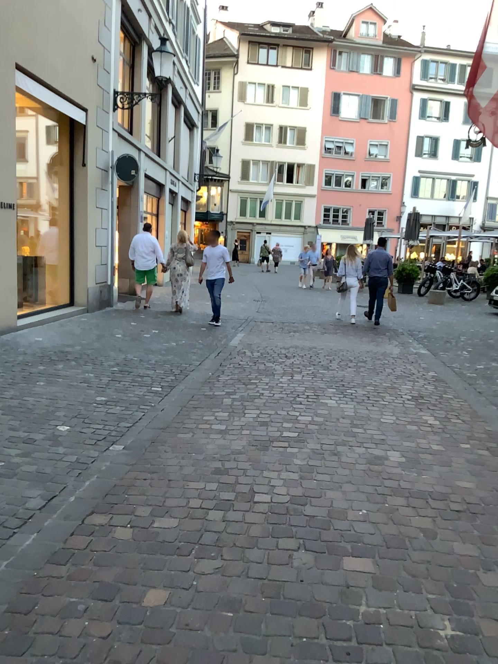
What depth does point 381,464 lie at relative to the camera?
349 centimetres

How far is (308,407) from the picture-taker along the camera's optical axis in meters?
4.66

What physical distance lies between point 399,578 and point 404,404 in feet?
9.02

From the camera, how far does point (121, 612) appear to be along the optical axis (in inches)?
78.5

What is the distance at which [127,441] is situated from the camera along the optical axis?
380cm

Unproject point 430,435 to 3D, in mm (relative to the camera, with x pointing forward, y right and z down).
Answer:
(4105, 1355, 824)

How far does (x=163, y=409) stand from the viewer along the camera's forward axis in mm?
4496

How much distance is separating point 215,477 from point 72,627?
1380mm

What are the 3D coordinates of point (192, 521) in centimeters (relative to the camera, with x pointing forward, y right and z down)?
(267, -27, 95)

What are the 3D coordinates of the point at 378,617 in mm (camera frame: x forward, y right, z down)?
(2010, 475, 1064)

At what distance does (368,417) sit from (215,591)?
2.58 meters

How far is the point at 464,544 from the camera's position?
100.0 inches

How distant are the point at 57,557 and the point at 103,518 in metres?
0.37

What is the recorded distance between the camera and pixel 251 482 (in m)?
3.14

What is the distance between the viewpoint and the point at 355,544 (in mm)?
2500

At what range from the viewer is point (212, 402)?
4.73 metres

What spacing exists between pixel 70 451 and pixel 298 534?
1688 millimetres
